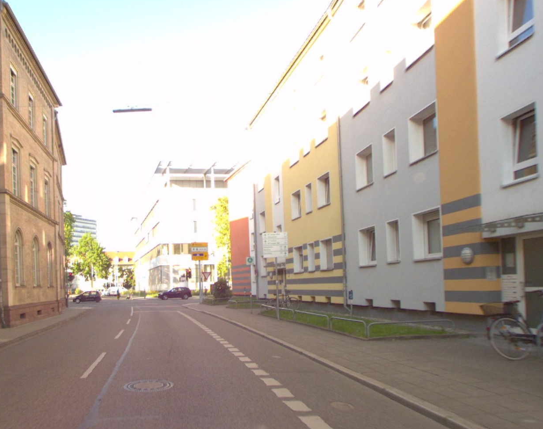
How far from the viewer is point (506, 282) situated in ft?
36.5

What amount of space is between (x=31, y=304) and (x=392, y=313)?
16532mm

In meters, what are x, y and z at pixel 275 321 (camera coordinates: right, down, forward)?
(0.06, 4.09, 16.76)

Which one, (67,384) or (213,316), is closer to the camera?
(67,384)

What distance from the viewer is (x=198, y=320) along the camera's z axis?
751 inches

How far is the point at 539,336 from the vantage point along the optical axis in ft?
27.1

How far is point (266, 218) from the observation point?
2776cm

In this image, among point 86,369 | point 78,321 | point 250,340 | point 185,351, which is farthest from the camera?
point 78,321

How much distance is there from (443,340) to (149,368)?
6646mm

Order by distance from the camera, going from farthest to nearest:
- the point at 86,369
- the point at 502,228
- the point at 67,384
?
1. the point at 502,228
2. the point at 86,369
3. the point at 67,384

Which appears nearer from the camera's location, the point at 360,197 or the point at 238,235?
the point at 360,197

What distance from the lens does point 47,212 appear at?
24584 millimetres

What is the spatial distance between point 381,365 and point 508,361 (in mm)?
1876

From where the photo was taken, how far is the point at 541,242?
1035 centimetres

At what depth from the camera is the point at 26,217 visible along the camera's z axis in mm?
19621

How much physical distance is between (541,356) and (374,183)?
8653 mm

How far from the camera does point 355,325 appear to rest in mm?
12860

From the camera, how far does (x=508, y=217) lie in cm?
1065

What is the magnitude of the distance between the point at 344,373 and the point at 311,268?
1402cm

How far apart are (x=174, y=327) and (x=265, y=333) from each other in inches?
169

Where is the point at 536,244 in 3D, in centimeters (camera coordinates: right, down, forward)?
(528, 74, 1049)

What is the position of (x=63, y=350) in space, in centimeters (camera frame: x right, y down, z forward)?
(-534, 340, 979)

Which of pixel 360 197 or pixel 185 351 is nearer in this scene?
pixel 185 351
